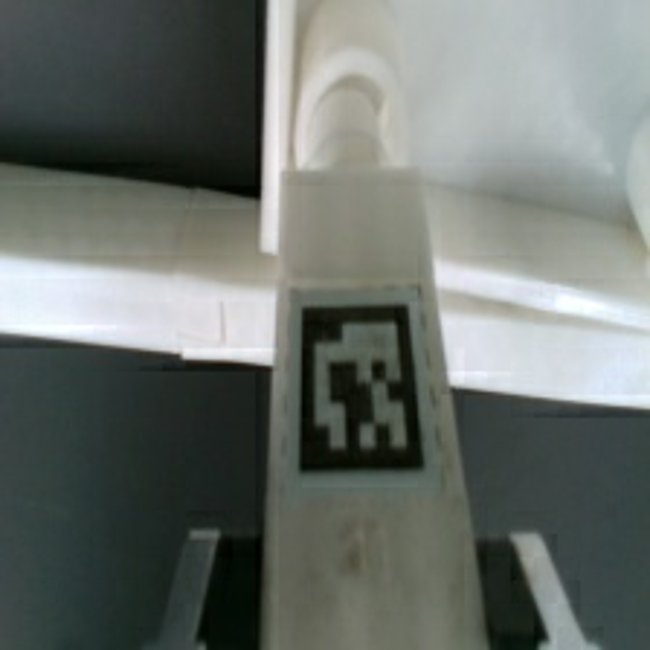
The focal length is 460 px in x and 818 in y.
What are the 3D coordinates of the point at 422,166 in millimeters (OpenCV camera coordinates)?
(33, -31, 164)

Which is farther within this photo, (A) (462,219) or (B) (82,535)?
(B) (82,535)

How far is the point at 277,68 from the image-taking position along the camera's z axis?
12.4 cm

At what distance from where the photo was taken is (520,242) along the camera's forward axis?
0.521 feet

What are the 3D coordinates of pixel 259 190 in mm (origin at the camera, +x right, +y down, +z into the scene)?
(-27, -28, 173)

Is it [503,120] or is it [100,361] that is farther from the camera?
[100,361]

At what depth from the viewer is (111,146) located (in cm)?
16.8

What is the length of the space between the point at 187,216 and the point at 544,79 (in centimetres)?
12.5

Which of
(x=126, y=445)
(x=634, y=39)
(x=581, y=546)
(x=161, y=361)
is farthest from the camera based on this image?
(x=581, y=546)

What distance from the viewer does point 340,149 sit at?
0.335ft

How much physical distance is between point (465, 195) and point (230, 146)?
0.281 ft

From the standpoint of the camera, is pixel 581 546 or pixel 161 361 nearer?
pixel 161 361

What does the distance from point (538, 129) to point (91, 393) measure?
202mm

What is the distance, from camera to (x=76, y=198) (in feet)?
0.54

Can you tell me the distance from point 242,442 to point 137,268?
9.2cm

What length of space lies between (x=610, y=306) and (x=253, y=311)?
0.12 metres

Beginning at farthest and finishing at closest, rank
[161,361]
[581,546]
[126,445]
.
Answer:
[581,546] > [126,445] > [161,361]

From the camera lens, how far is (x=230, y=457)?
9.23 inches

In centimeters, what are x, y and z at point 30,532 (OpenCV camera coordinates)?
(-17.2, 6.9, 26.3)

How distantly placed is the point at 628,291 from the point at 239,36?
13.9 centimetres

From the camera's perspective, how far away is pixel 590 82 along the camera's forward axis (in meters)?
0.15

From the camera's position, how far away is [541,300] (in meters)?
0.15

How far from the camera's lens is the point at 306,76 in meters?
0.13
